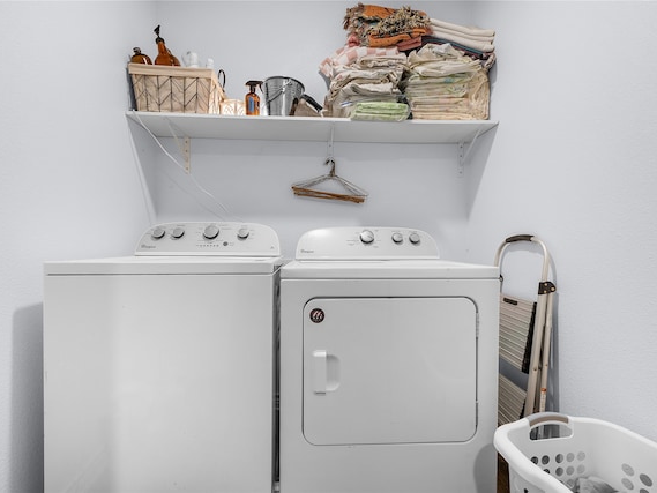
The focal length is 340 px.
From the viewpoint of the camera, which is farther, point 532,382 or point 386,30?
point 386,30

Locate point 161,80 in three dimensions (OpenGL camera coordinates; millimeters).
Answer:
(-783, 777, -1560)

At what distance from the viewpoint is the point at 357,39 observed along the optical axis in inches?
69.1

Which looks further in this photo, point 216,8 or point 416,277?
point 216,8

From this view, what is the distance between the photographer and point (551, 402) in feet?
4.16

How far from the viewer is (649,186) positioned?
2.94 ft

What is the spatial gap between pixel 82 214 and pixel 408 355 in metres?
1.28

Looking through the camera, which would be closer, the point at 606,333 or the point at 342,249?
the point at 606,333

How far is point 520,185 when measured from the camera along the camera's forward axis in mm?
1463

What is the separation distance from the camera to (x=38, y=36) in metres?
1.04

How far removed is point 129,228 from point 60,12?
2.82ft

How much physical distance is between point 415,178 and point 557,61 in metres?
0.87

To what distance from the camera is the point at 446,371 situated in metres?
1.04

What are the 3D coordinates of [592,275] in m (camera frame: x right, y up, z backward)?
(0.84, -0.09, -1.08)

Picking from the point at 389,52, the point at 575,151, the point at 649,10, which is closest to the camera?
the point at 649,10

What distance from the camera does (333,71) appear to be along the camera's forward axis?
171 centimetres

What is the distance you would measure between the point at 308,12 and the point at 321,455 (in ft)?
7.07

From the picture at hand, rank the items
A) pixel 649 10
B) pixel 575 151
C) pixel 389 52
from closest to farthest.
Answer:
pixel 649 10 → pixel 575 151 → pixel 389 52

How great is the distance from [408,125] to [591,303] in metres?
1.07

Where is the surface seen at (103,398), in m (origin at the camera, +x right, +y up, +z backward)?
(-0.65, -0.44, -0.96)

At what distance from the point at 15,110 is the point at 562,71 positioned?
1.78m

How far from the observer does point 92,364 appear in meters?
0.96

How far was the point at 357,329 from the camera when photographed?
1024mm
